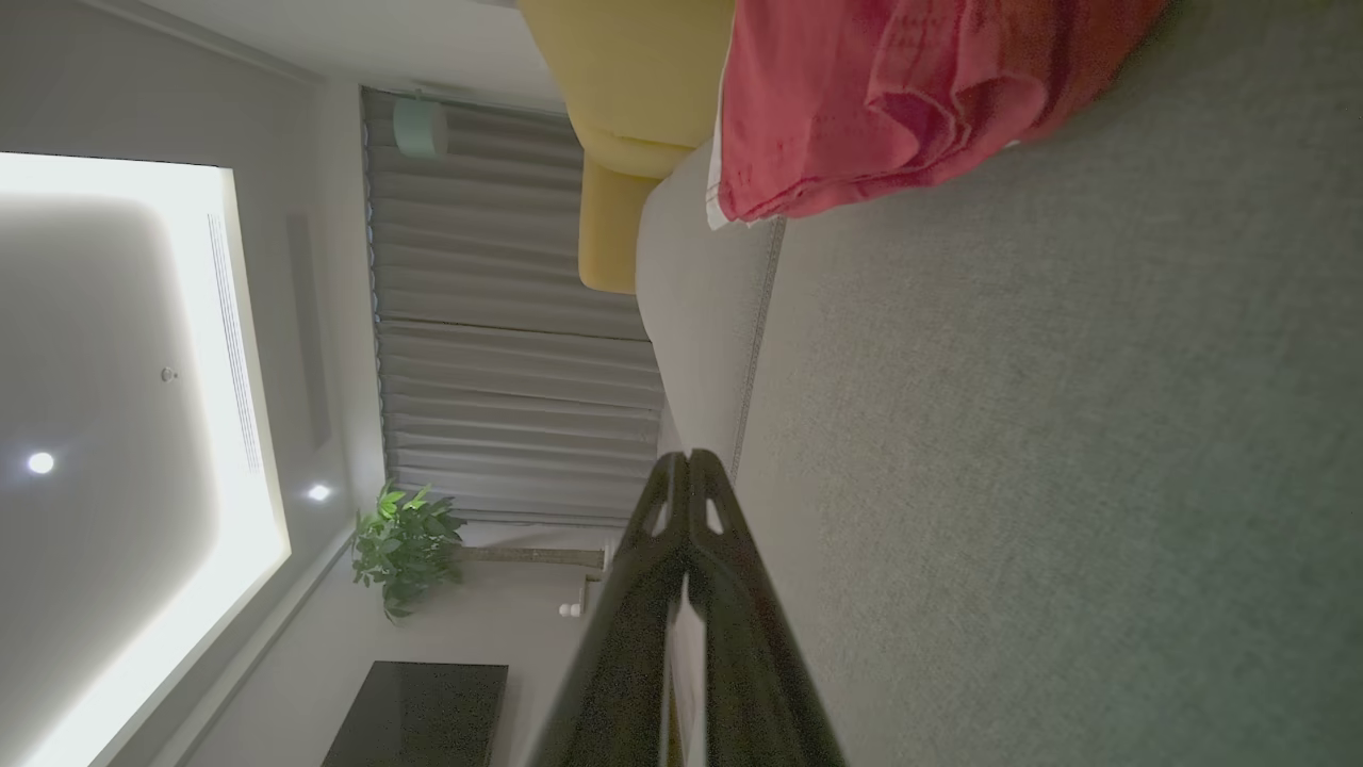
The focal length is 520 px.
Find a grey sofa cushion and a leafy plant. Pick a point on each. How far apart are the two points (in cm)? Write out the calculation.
Grey sofa cushion: at (711, 312), depth ≈ 68.6 cm
Leafy plant: at (405, 544), depth ≈ 342.4 cm
Gap in the image plane ≈ 207.7 cm
Depth gap = 342.4 - 68.6 = 273.8 cm
Distance = √(gap in the image plane² + depth gap²) = √(207.7² + 273.8²) = 343.7 cm
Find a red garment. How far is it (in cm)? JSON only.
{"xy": [882, 88], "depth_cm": 12.7}
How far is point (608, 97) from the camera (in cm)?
99.8
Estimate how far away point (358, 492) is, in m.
3.768
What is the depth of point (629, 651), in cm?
6.4
